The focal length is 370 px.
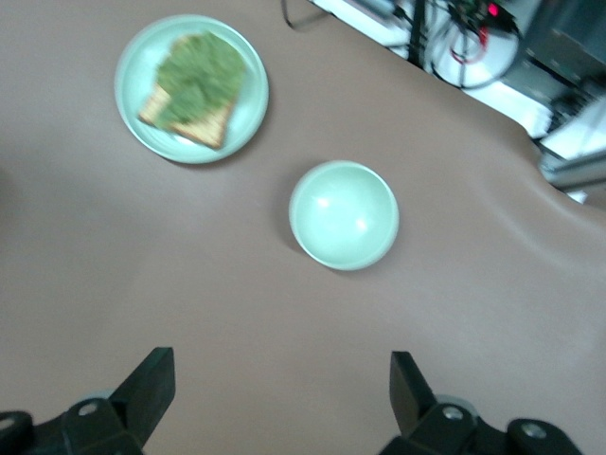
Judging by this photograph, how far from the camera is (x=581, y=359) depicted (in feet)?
1.75

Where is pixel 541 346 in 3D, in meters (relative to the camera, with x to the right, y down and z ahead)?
(0.343, 0.168, 0.531)

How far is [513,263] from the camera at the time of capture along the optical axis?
0.53m

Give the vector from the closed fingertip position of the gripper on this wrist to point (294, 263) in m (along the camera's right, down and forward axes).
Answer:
(-0.005, -0.018, 0.351)

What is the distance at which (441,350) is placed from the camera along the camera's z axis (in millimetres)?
522

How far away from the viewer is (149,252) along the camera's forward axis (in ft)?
1.66

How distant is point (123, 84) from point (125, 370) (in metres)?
0.39

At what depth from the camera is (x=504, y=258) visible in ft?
1.75

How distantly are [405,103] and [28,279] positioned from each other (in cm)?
58.0

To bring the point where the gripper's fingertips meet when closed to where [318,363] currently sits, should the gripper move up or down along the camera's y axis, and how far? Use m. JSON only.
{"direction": "down", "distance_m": 0.122}

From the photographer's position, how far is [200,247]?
509 mm

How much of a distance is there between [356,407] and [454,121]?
433 mm

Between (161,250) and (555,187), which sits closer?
(161,250)

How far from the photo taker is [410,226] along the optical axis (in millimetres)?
526

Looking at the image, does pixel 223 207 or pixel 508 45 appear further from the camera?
pixel 508 45

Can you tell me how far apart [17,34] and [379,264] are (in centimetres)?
59.4

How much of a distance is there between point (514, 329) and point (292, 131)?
431mm

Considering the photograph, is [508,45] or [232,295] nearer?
[232,295]

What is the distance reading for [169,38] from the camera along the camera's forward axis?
499 millimetres

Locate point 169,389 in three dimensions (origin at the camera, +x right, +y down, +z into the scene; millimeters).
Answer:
(-55, 63, 146)

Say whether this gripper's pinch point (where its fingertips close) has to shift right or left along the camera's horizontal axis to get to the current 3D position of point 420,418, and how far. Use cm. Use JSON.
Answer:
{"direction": "right", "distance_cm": 4.5}

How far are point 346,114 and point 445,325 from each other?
13.18 inches

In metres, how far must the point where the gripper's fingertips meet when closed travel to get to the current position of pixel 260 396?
0.38

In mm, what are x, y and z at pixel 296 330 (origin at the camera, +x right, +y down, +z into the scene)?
(-13, 138, 512)

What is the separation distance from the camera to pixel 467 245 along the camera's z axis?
1.738ft
